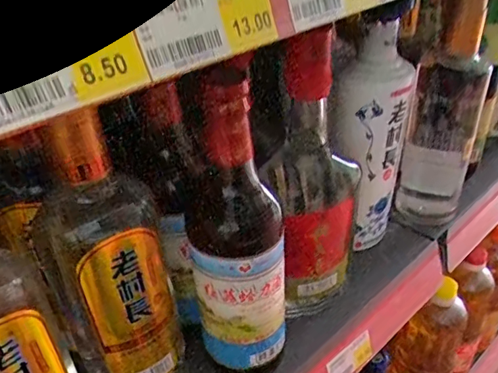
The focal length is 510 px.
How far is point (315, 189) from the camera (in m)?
0.362
